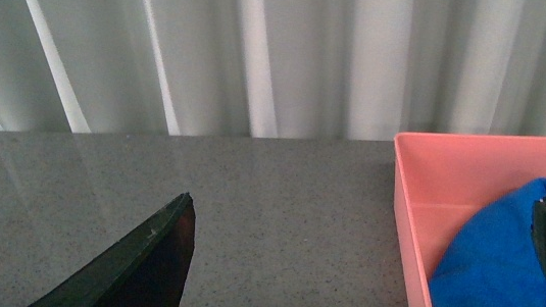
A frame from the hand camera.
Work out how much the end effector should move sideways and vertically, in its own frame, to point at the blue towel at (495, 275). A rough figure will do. It's 15 cm to the right and 24 cm down.
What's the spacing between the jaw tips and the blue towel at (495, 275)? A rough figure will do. About 33 cm from the blue towel at (495, 275).
